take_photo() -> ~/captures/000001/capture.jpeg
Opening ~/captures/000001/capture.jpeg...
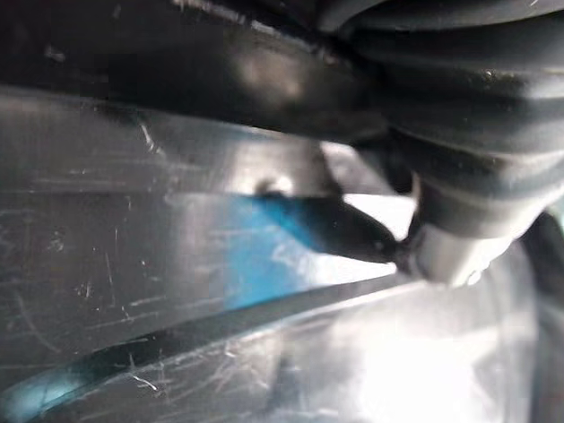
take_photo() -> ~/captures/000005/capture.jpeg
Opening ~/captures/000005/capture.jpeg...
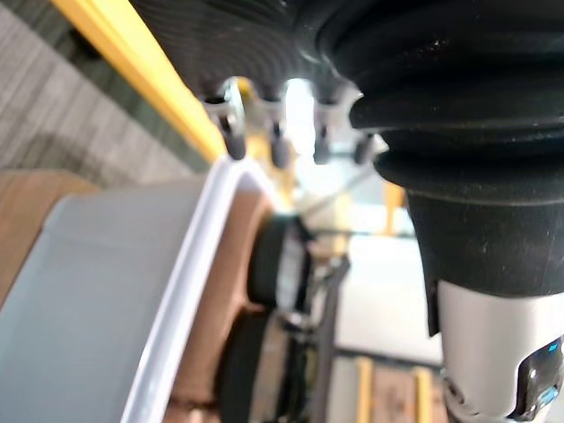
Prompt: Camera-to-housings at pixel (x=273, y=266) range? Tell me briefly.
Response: Around 31.2 cm.

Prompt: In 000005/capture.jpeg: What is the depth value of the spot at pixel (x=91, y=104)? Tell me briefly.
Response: The camera is 61.9 cm from the spot at pixel (x=91, y=104).

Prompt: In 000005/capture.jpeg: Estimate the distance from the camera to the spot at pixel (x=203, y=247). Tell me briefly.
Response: Somewhere near 28.4 cm.

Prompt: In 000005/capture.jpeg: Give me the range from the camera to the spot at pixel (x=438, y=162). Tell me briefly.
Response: Its depth is about 6.6 cm.

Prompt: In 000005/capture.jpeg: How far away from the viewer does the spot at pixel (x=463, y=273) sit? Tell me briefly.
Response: Approximately 8.4 cm.

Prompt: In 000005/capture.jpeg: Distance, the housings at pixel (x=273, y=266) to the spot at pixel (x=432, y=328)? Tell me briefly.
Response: Somewhere around 21.6 cm.

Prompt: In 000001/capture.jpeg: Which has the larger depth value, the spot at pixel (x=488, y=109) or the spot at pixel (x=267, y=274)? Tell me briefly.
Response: The spot at pixel (x=267, y=274).

